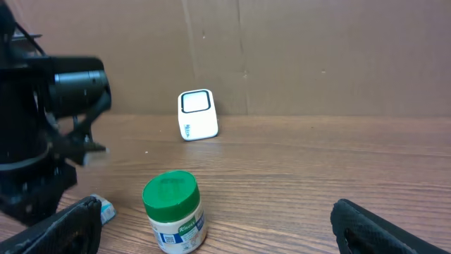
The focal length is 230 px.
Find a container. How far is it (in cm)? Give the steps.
Pixel: (171, 195)
Edge pixels: (149, 220), (202, 206)
Apparent span = sqrt((202 - 149)**2 + (220 - 206)**2) = 55 px
Physical span ~ 6.0 cm
Depth = focal length * physical span / apparent span = 230 * 6.0 / 55 = 25.1 cm
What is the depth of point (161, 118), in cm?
72.0
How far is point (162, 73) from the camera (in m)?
0.69
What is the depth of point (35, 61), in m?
0.22
